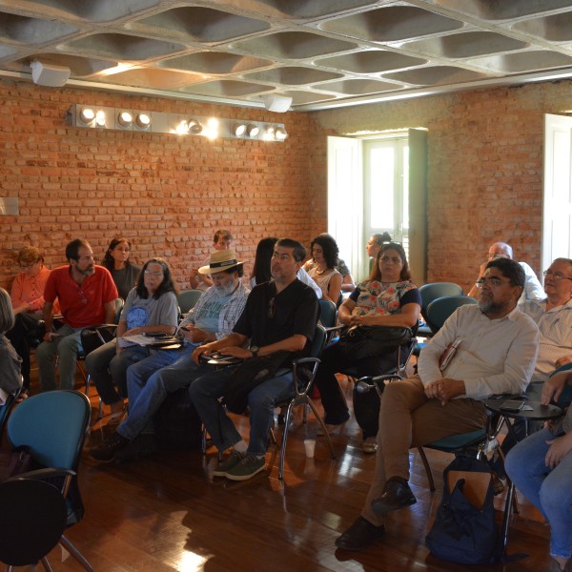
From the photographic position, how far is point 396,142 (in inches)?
432

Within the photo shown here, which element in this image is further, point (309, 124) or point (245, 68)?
point (309, 124)

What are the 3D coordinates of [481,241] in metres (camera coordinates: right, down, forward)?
(2.40, -0.54, 9.29)

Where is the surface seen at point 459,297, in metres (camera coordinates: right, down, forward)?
(1.37, 0.09, 6.03)

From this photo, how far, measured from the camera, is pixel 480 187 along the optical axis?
926cm

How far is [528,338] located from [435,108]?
6.12m

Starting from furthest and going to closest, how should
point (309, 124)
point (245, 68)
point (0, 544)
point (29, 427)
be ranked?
point (309, 124) > point (245, 68) > point (29, 427) > point (0, 544)

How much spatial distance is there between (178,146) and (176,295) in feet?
12.7

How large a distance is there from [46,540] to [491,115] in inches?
300

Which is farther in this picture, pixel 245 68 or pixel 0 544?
pixel 245 68

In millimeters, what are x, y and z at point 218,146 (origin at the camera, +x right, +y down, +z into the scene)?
(-885, -1840, 10008)

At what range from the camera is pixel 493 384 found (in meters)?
3.98

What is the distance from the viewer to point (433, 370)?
423 cm

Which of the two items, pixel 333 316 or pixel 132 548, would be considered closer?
pixel 132 548

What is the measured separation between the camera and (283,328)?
4.97 m

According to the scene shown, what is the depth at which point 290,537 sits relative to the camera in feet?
13.0

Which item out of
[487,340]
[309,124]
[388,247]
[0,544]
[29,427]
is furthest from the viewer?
[309,124]

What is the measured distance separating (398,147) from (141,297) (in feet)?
19.9

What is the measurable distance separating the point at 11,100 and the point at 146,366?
3.98 meters

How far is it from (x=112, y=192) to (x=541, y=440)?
21.1 feet

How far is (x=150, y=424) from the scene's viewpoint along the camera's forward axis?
533cm

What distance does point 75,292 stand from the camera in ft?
22.0

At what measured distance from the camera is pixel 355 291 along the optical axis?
19.2ft
